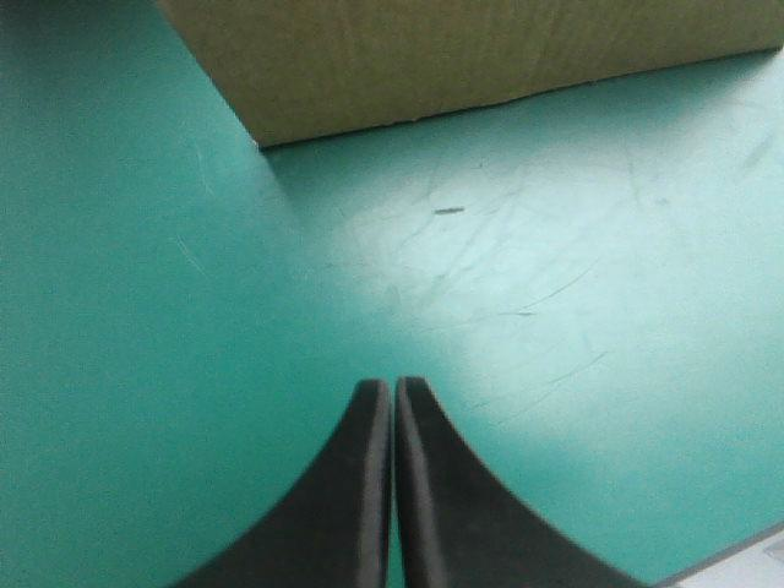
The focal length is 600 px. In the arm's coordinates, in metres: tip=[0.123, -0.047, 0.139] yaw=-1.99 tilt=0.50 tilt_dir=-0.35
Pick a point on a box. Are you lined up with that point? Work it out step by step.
Box: pixel (466, 63)
Going straight down, the gripper lands at: (402, 394)
Error right in the image: about 0.021 m
Error up in the image: about 0.095 m
Image right, in the arm's axes = (cos(yaw), sin(yaw)) = (cos(-1.99), sin(-1.99)) = (-0.407, -0.913)
Image up, in the arm's axes = (-sin(yaw), cos(yaw)) = (0.913, -0.407)
Move = error right * image right + error up * image up = 0.021 * (-0.407, -0.913) + 0.095 * (0.913, -0.407) = (0.078, -0.058) m
Goal = tip + move = (0.123, -0.047) + (0.078, -0.058) = (0.201, -0.105) m
Length of the move = sqrt(0.078^2 + (-0.058)^2) = 0.097 m
Lined up (within 0.02 m)? 0.097 >= 0.02, so no
